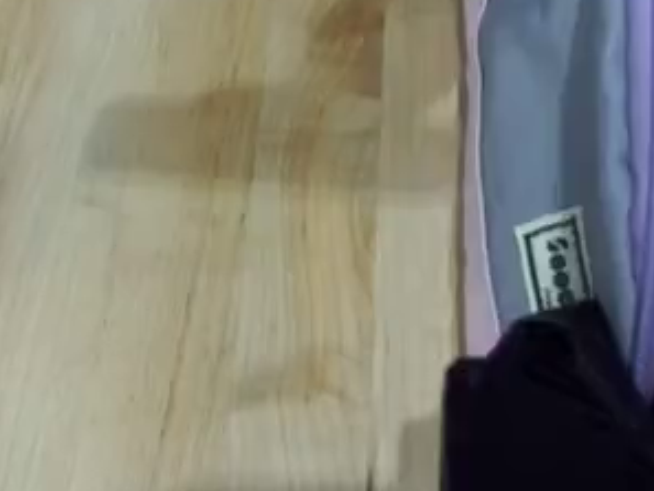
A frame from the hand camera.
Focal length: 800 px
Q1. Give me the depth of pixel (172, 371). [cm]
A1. From the viewpoint of this photo, pixel (172, 371) is 26.9 cm away.

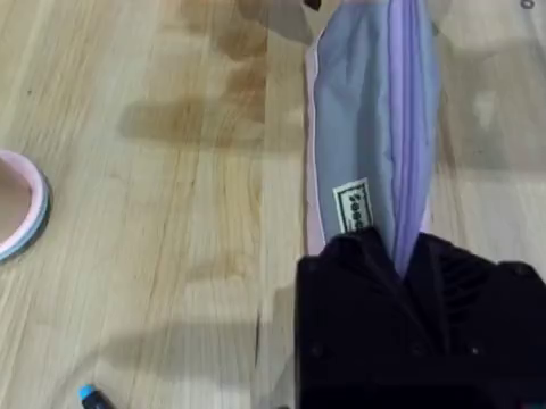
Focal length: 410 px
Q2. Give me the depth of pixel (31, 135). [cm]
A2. From the viewpoint of this photo, pixel (31, 135) is 30.4 cm away.

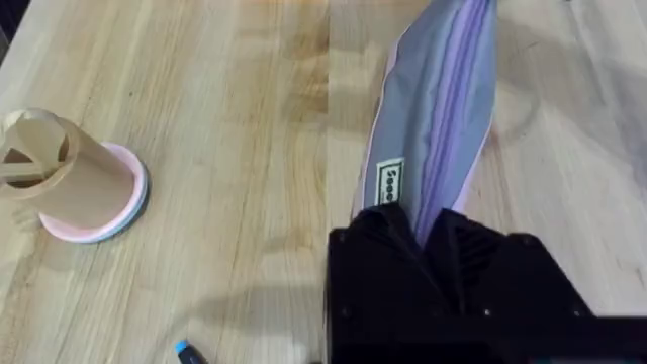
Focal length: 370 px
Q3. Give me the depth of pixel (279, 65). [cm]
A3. From the viewpoint of this photo, pixel (279, 65) is 33.5 cm away.

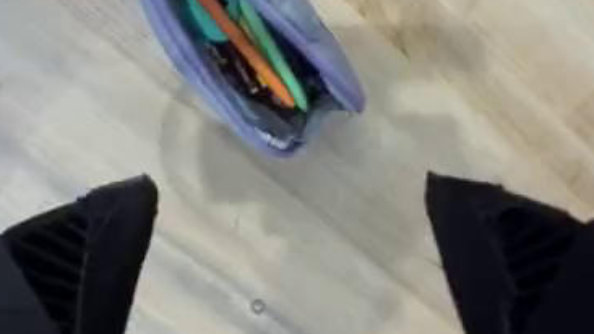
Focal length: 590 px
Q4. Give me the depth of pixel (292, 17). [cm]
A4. From the viewpoint of this photo, pixel (292, 17) is 36.5 cm away.

